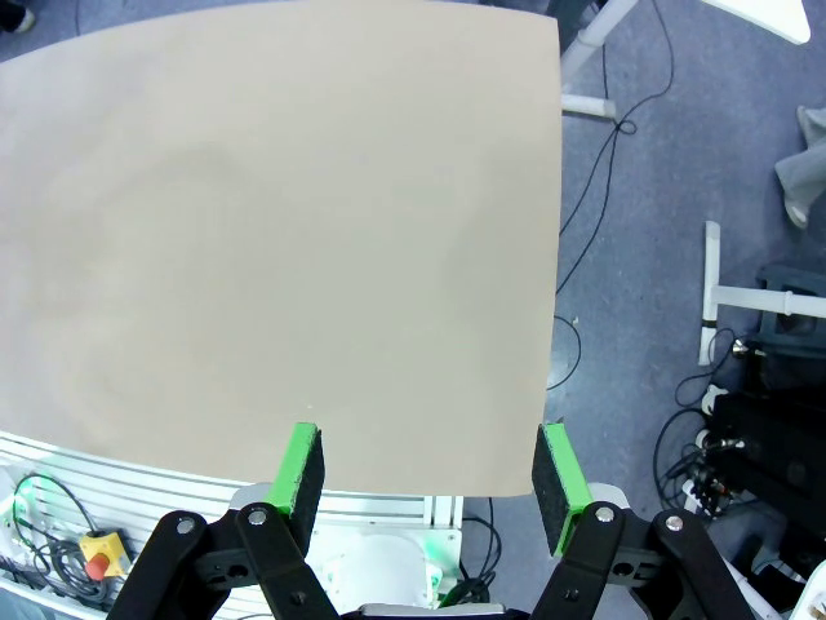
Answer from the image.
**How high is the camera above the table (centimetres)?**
51.3 cm

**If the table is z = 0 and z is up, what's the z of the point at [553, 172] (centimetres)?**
0.0 cm

